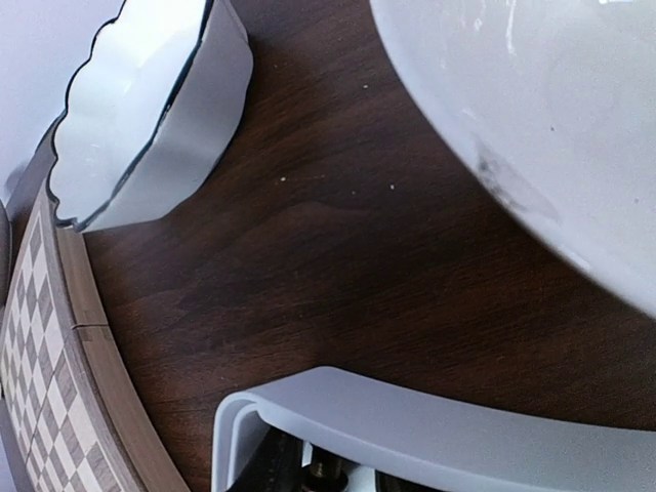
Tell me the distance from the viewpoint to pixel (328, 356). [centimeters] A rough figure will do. 11 cm
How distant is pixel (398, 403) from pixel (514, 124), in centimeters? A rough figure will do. 8 cm
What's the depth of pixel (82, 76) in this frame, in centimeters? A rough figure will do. 16 cm
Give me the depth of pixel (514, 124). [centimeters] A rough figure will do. 8 cm
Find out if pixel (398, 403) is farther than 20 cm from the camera no
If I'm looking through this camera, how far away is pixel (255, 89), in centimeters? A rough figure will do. 14 cm
